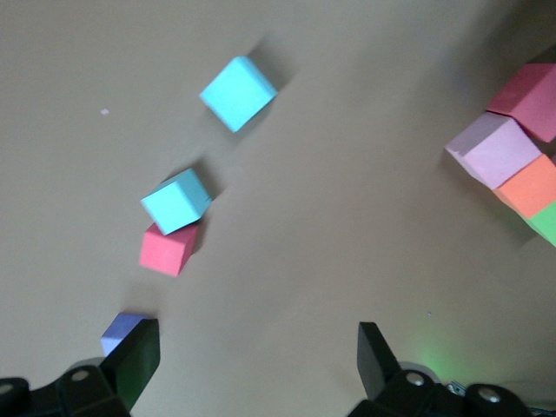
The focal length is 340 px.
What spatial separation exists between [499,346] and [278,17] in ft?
2.034

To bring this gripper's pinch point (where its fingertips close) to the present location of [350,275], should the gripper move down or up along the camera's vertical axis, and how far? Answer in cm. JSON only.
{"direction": "down", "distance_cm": 4.0}

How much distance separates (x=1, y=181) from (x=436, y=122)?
653mm

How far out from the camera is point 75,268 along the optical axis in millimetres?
587

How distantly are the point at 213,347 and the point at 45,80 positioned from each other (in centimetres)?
50.9

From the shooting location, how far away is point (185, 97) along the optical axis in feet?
1.471

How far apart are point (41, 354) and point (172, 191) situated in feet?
1.772

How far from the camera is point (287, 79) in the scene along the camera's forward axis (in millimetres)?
427

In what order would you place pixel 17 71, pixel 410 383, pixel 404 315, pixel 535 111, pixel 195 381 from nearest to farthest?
pixel 410 383, pixel 535 111, pixel 17 71, pixel 404 315, pixel 195 381

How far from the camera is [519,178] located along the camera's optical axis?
393 millimetres

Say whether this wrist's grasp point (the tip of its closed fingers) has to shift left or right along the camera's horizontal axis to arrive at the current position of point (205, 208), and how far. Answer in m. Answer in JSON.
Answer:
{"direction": "left", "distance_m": 0.097}

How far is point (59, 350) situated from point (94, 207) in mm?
361

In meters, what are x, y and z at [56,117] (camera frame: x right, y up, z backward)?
(-0.320, 0.135, -0.476)

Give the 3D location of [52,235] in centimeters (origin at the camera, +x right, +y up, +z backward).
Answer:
(-38.4, -4.0, -56.2)

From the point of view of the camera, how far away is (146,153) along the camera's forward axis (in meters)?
0.486

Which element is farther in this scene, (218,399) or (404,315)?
(218,399)

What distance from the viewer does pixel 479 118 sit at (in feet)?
1.385

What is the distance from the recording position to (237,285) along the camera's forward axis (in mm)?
569

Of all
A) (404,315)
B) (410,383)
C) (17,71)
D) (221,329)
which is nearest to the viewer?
(410,383)

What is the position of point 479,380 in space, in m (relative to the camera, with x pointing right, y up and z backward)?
(0.360, -0.305, -0.606)

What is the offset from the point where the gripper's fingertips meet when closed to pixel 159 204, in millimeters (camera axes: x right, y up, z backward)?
(-152, 72, -285)

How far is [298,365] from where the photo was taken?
2.080ft

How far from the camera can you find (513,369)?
589 mm

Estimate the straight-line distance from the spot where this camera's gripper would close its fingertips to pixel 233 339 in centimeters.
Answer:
49.5

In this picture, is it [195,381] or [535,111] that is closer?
[535,111]

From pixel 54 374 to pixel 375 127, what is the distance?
80.8 cm

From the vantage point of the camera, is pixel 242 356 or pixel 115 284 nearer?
pixel 115 284
